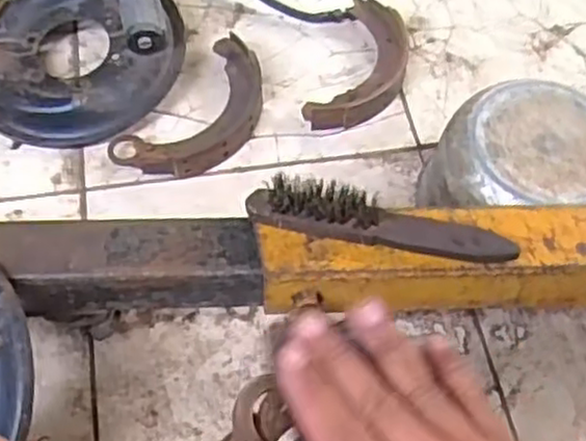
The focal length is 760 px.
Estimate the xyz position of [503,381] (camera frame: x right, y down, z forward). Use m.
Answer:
(0.217, 0.165, 0.768)

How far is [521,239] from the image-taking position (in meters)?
0.667

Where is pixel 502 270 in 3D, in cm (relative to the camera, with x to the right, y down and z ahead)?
(18.1, 4.4, 64.9)

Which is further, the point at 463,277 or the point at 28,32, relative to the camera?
the point at 28,32

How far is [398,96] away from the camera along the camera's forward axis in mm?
958

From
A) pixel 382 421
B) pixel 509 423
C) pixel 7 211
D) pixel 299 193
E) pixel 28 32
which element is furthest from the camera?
pixel 28 32

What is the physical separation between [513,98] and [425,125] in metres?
0.150

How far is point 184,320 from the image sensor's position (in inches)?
31.23

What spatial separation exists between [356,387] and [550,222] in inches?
16.84

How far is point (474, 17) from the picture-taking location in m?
1.044

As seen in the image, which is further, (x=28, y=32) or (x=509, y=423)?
(x=28, y=32)

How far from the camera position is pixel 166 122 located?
928 millimetres

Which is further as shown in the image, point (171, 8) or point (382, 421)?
point (171, 8)

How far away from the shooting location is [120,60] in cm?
93.1

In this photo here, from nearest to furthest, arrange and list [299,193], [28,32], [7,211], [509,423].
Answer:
[299,193] < [509,423] < [7,211] < [28,32]

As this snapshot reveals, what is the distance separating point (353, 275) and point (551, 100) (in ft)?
1.063

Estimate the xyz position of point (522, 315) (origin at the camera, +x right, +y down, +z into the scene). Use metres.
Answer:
(0.248, 0.103, 0.809)

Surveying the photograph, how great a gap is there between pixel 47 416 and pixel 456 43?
2.253 ft

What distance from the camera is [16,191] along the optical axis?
87.5 cm

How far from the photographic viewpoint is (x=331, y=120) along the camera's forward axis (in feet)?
2.996

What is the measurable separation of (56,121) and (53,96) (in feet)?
0.109

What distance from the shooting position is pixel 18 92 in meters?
0.920

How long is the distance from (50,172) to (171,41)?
0.712 feet
